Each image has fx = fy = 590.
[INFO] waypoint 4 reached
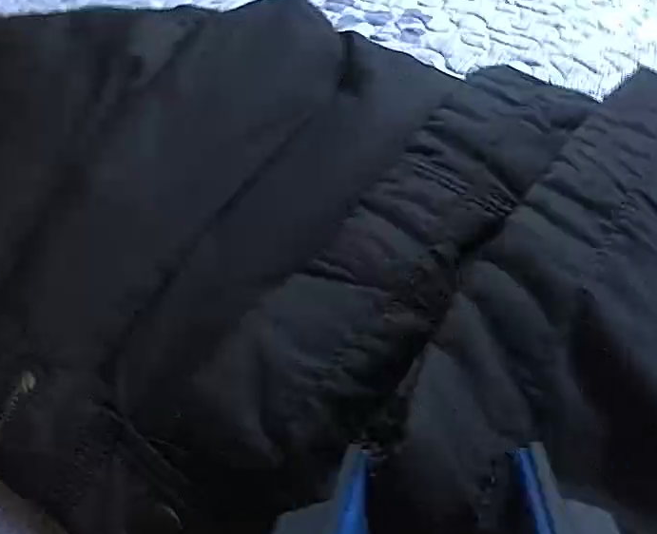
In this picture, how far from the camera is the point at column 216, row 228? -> 18.1 centimetres
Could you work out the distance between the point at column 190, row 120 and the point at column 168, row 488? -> 12.6 centimetres
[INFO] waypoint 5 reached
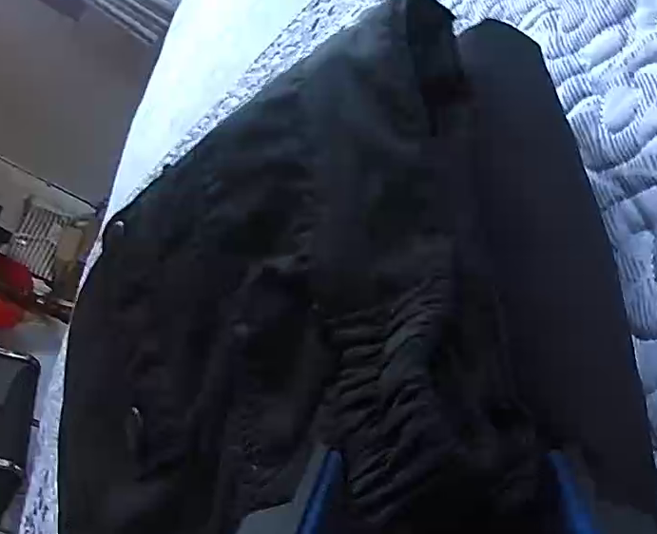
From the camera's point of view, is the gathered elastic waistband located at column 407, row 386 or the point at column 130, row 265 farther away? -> the point at column 130, row 265
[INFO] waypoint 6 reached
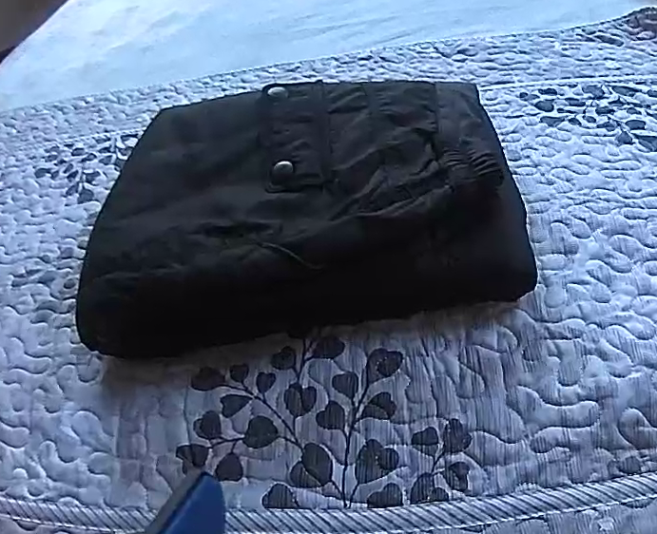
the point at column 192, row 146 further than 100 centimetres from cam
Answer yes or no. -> no
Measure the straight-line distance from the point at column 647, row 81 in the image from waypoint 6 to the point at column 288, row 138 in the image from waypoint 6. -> 46.8 centimetres
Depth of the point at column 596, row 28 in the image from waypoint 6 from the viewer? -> 73.1 centimetres
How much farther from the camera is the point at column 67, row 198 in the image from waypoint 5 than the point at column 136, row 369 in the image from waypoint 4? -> 270.4 centimetres
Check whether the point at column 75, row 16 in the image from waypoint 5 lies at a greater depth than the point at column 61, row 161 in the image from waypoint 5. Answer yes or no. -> no
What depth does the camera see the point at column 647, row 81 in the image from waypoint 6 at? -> 61.9 centimetres
